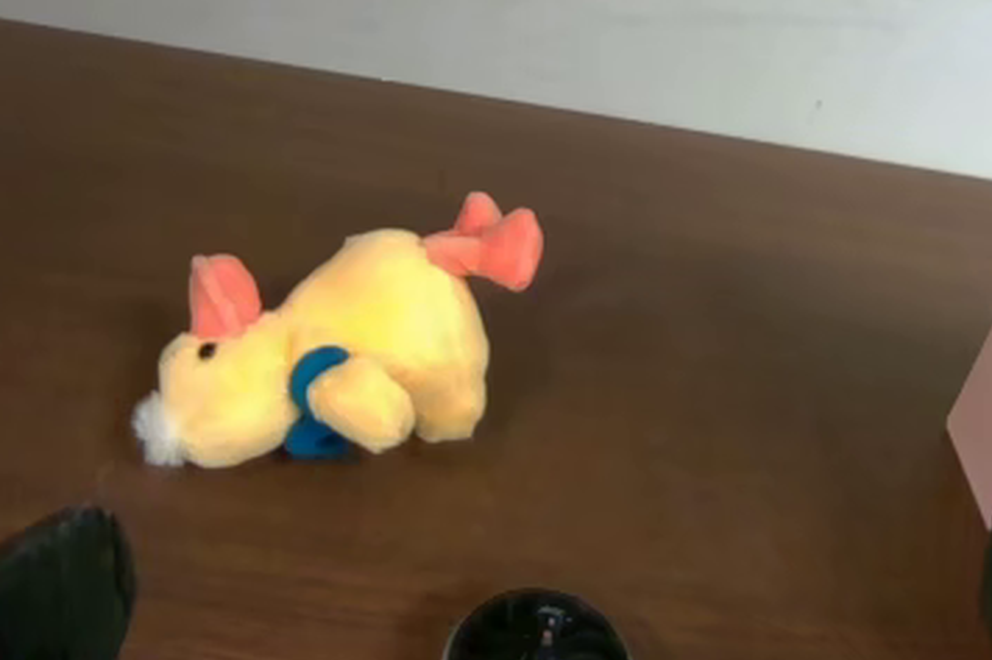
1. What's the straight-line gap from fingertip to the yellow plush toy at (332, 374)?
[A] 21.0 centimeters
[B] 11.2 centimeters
[A] 21.0 centimeters
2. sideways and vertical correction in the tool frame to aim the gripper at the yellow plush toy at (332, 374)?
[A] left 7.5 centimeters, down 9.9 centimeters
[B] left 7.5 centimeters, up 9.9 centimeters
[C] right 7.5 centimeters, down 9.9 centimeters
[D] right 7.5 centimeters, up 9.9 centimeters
[A] left 7.5 centimeters, down 9.9 centimeters
